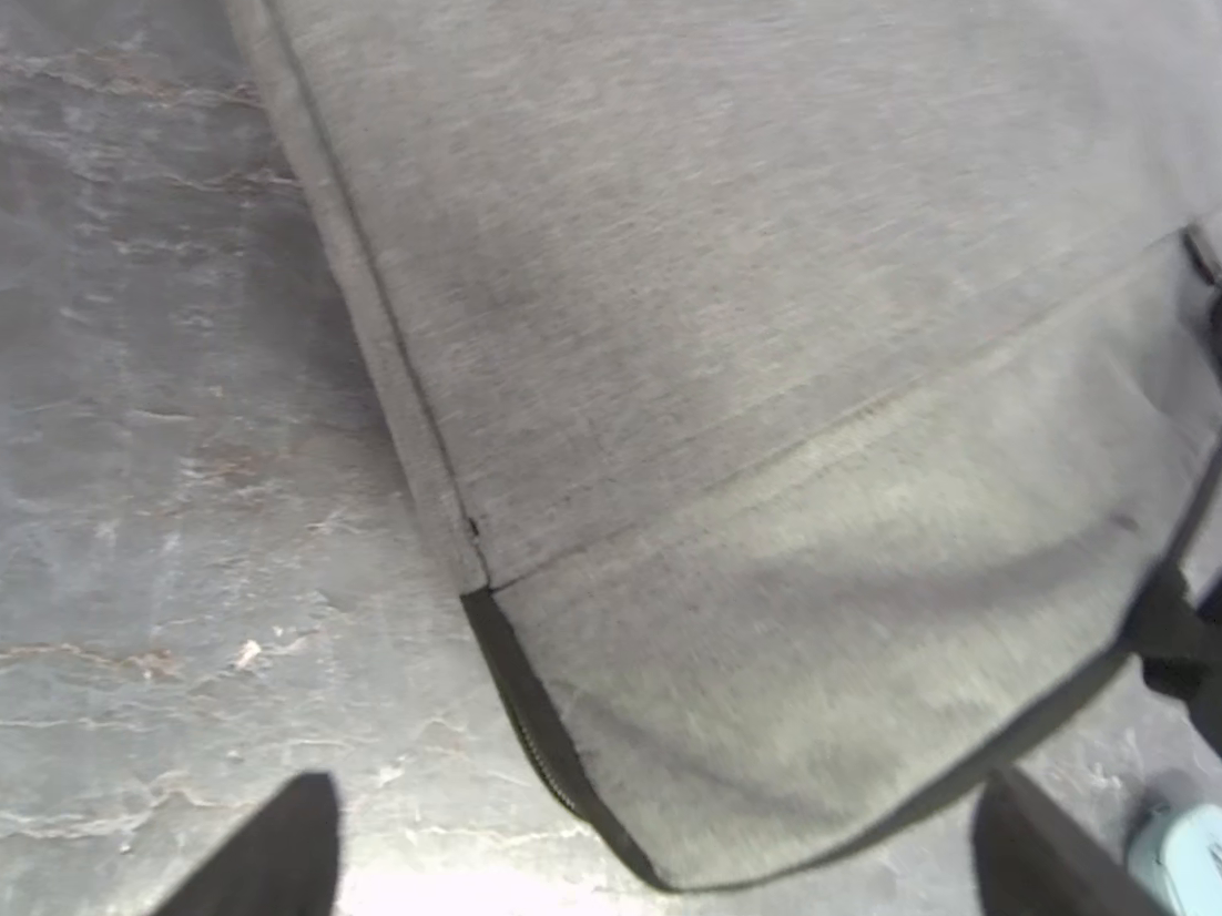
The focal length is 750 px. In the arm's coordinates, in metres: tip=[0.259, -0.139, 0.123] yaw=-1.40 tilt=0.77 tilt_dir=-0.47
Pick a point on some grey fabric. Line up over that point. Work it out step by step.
Grey fabric: at (735, 44)
Spot straight below the gripper: (418, 656)
Gap right in the picture ~ 0.049 m
Gap up in the picture ~ 0.132 m
Picture right, in the arm's axes = (cos(yaw), sin(yaw)) = (cos(-1.40), sin(-1.40)) = (0.170, -0.985)
Picture up, in the arm's axes = (-sin(yaw), cos(yaw)) = (0.985, 0.170)
Move = gap right * picture right + gap up * picture up = 0.049 * (0.170, -0.985) + 0.132 * (0.985, 0.170) = (0.138, -0.026) m
Goal = tip + move = (0.259, -0.139) + (0.138, -0.026) = (0.397, -0.165) m
Distance to move = sqrt(0.138**2 + (-0.026)**2) = 0.140 m
Lined up to begin with (within 0.02 m)? 0.140 >= 0.02, so no
